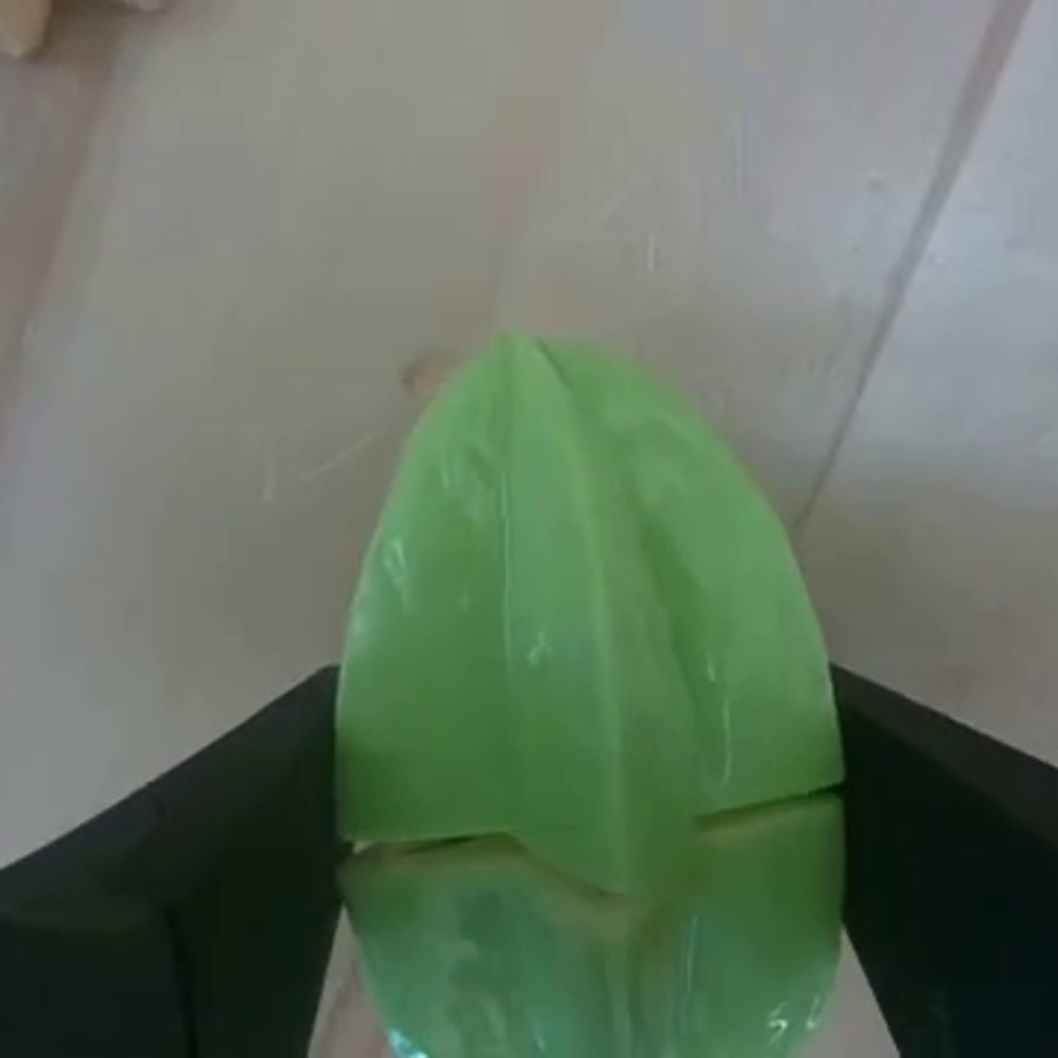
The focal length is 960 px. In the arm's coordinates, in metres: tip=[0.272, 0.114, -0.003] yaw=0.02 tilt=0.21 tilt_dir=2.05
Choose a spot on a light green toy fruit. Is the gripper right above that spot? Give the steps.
Light green toy fruit: at (589, 739)
Where the gripper would land: (578, 699)
Gap right in the picture ≈ 0.000 m
Gap up in the picture ≈ 0.006 m, ignoring height (the point only appears below the landing spot because of the viewpoint)
Picture right, in the arm's axes = (cos(yaw), sin(yaw)) = (cos(0.02), sin(0.02)) = (1.000, 0.020)
Picture up, in the arm's axes = (-sin(yaw), cos(yaw)) = (-0.020, 1.000)
Move = gap right * picture right + gap up * picture up = 0.000 * (1.000, 0.020) + 0.006 * (-0.020, 1.000) = (0.000, 0.006) m
Goal = tip + move = (0.272, 0.114) + (0.000, 0.006) = (0.272, 0.120) m
Length of the move = sqrt(0.000^2 + 0.006^2) = 0.006 m
Lined up (within 0.02 m)? 0.006 < 0.02, so yes
